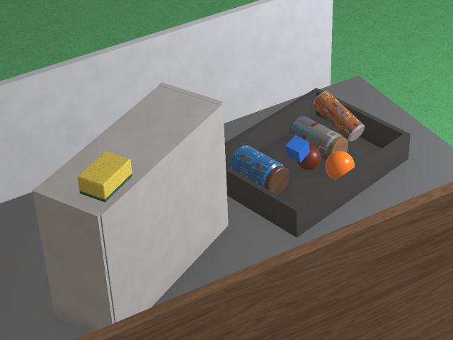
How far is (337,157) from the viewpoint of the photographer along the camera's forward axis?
2.531m

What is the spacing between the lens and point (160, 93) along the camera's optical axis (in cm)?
229.7

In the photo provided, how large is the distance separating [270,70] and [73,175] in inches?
40.24

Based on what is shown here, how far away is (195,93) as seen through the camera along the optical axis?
229.1 cm

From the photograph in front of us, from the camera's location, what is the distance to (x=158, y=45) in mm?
2733

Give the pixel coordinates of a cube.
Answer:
(297, 149)

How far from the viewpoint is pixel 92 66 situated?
266.4cm

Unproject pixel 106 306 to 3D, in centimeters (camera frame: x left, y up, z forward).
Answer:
(23.5, -26.6, 212.0)

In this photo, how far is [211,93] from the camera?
114.40 inches

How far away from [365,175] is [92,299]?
0.742 m

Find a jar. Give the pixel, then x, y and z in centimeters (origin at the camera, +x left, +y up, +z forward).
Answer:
(260, 168), at (-7.8, 0.2, 250.1)

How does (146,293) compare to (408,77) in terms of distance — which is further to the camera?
(408,77)

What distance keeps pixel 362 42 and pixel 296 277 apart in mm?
3043

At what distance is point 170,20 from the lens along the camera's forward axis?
468.8 cm

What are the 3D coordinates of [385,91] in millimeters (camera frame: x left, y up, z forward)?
(-613, 305, 4187)

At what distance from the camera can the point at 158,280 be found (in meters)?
2.246

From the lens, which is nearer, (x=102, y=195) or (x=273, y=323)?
(x=273, y=323)

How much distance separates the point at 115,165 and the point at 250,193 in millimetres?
514

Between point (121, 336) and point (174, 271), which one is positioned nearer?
point (121, 336)
